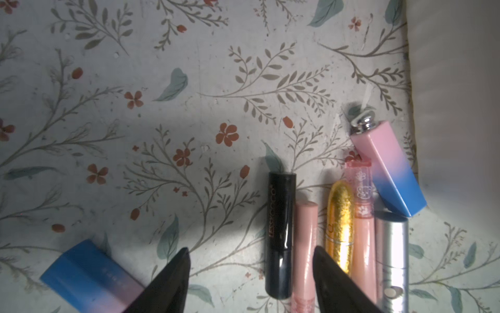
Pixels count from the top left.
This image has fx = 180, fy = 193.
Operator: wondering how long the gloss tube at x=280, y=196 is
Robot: The real-world length of the gloss tube at x=280, y=196 comes to approximately 0.082 metres.
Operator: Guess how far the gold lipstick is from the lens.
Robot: The gold lipstick sits 0.127 metres from the camera.
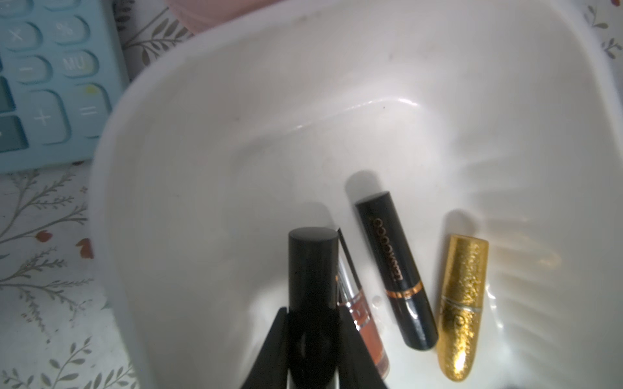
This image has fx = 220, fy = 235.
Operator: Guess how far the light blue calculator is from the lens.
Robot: The light blue calculator sits 0.105 metres from the camera.
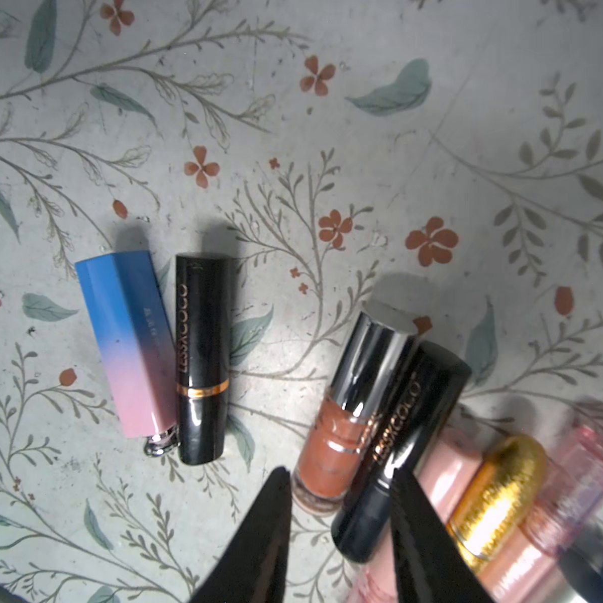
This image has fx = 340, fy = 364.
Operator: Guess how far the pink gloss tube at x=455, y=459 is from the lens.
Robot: The pink gloss tube at x=455, y=459 sits 0.116 metres from the camera.
